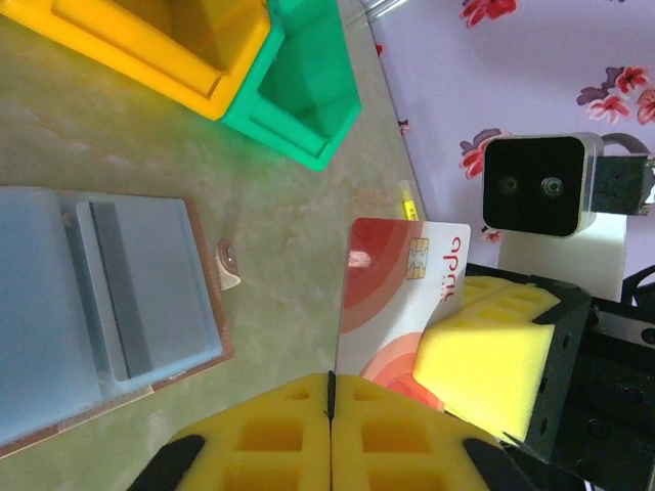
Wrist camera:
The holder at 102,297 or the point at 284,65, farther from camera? I'd go with the point at 284,65.
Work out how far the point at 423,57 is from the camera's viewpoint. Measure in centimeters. 77.9 centimeters.
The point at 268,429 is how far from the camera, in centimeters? Maybe 7.1 centimeters.
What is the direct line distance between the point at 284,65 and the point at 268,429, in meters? 0.380 meters
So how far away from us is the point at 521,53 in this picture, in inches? That's 27.3 inches.
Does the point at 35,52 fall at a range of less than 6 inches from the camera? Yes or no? No
